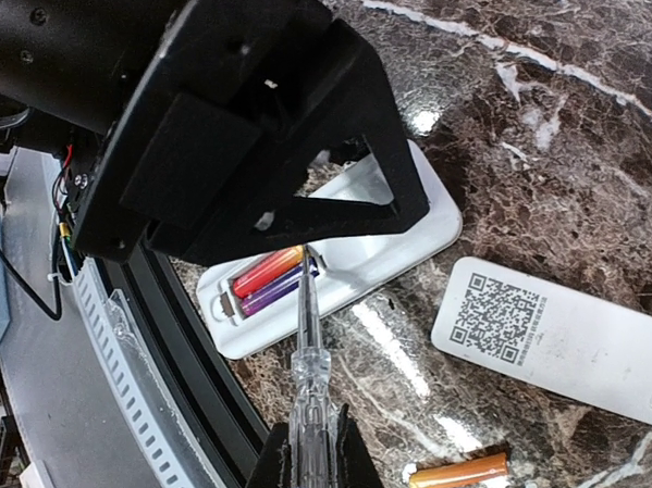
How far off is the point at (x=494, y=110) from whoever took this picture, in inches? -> 5.5 in
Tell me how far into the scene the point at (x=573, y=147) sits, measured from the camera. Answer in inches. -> 4.9 in
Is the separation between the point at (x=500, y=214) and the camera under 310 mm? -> yes
